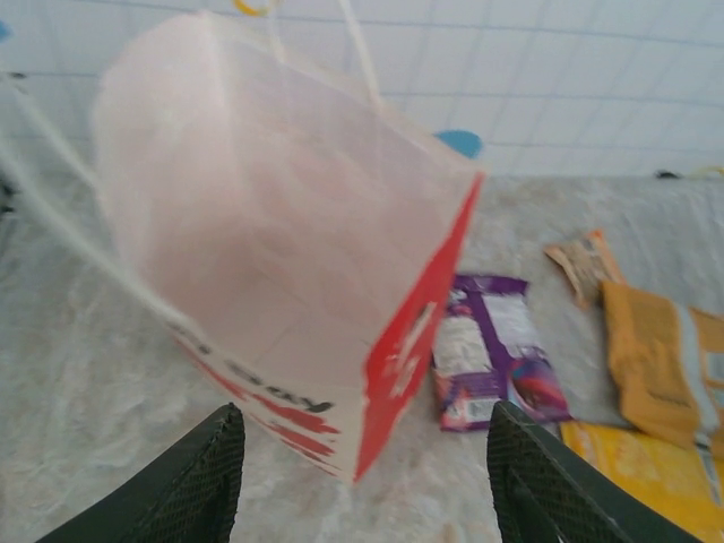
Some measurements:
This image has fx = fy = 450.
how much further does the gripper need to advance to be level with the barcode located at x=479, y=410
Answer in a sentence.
Moving straight along its axis, the tool tip reaches the level of the barcode located at x=479, y=410 after 0.218 metres.
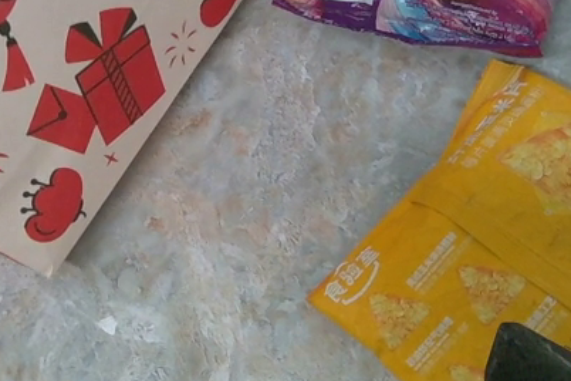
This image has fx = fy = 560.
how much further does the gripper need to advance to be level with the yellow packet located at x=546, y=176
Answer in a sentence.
Moving straight along its axis, the tool tip reaches the level of the yellow packet located at x=546, y=176 after 0.107 metres.
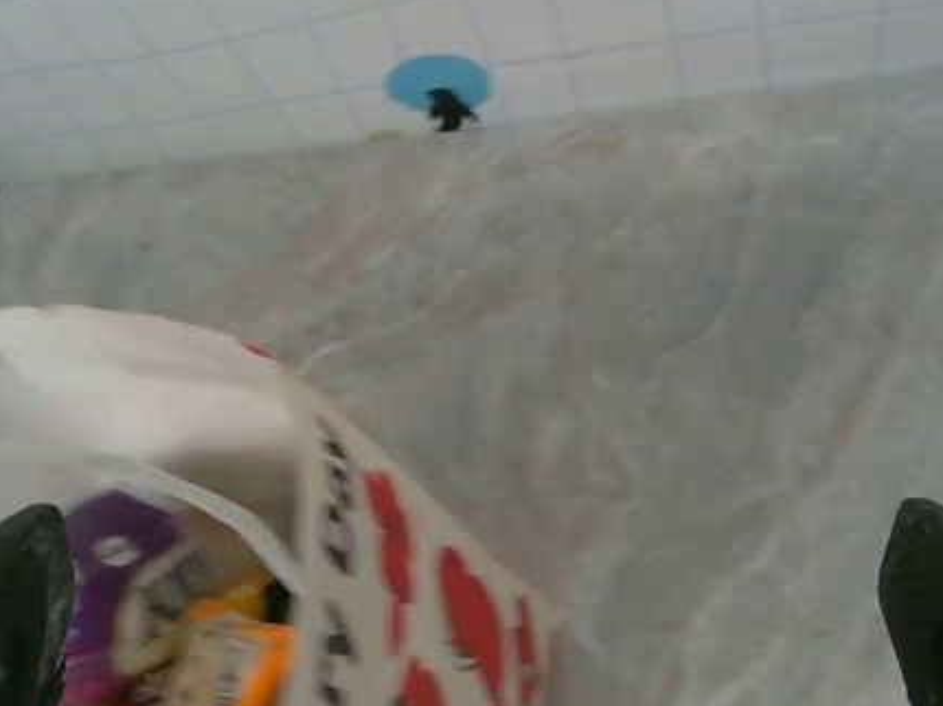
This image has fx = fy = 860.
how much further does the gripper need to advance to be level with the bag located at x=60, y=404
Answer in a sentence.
Moving straight along its axis, the tool tip reaches the level of the bag located at x=60, y=404 after 0.191 metres.
